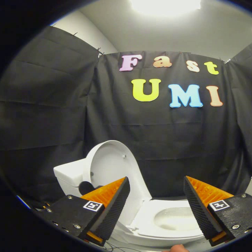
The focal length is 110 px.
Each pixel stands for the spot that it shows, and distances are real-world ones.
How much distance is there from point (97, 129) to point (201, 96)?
4.012 ft

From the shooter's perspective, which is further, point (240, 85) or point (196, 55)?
point (196, 55)

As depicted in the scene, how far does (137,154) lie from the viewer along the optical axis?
110.7cm

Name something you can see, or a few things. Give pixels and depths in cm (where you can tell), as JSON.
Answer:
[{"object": "bowl", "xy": [175, 218]}, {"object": "lid", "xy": [110, 164], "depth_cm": 42.3}, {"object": "seat", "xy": [149, 224]}, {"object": "tank", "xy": [70, 174], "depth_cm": 26.4}]

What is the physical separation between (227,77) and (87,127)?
1.890 meters

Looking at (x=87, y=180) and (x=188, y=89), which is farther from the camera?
(x=188, y=89)

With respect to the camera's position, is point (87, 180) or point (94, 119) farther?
point (94, 119)

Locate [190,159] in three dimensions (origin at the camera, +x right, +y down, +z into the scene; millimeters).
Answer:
(628, 391, 983)

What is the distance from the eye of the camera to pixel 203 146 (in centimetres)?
97.2

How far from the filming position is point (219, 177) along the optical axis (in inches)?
34.34

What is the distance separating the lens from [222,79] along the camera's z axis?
3.318ft

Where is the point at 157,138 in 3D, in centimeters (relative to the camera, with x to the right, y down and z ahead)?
(30.5, 14.1, 109.1)

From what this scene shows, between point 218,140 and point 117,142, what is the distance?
112.4cm

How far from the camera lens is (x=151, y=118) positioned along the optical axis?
114.1cm

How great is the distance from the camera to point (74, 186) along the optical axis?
0.808 feet

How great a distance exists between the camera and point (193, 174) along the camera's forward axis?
95.0 centimetres

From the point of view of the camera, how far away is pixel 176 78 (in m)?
1.176

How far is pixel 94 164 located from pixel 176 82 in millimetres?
1285
